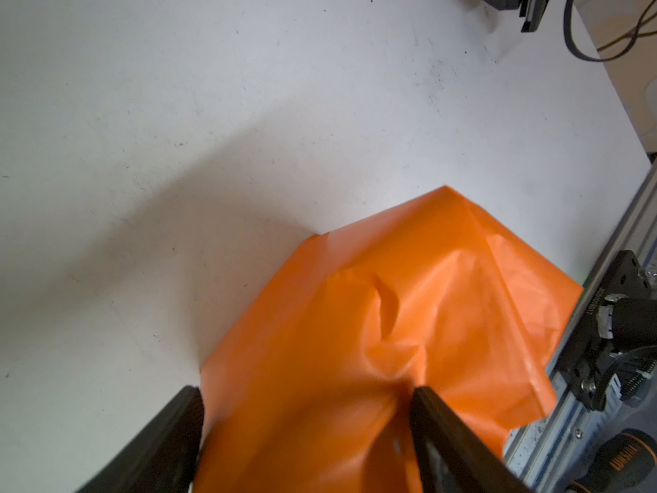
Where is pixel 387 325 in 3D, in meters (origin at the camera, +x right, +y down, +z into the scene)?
(0.018, 0.023, 0.089)

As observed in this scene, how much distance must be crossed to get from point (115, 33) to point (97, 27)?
0.010 meters

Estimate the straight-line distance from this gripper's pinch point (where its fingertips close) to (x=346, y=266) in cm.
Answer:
4.6

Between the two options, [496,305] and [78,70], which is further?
[78,70]

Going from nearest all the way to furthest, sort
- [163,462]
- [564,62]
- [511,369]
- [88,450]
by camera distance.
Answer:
[163,462], [511,369], [88,450], [564,62]

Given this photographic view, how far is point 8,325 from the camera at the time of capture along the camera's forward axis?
0.470ft

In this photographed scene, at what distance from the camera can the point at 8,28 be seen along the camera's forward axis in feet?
0.498

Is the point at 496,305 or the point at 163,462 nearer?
the point at 163,462

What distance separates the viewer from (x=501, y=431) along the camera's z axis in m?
0.100

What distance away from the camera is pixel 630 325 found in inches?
13.35

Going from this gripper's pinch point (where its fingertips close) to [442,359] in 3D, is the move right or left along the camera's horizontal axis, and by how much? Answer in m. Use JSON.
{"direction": "right", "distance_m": 0.045}

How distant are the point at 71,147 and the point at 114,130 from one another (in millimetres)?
26

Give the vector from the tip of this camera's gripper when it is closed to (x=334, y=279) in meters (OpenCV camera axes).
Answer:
(0.009, -0.039, 0.003)

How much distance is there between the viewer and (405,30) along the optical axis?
276 mm

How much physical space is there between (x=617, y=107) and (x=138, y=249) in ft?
2.034

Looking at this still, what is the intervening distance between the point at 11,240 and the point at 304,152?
195 mm

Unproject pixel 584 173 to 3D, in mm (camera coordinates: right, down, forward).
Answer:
(328, -87, 380)

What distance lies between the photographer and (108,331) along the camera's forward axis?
16.2 cm

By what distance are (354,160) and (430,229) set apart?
0.507ft

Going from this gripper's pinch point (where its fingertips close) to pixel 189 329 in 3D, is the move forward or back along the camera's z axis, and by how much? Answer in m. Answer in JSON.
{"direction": "forward", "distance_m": 0.086}

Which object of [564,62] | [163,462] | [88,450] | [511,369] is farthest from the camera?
[564,62]

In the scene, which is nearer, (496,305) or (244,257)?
(496,305)

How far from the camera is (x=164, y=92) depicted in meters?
0.184

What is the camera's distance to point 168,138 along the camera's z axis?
0.183 metres

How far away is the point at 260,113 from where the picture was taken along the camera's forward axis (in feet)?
0.693

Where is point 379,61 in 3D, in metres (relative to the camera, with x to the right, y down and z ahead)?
(0.046, -0.162, 0.261)

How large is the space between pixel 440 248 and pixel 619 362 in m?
0.410
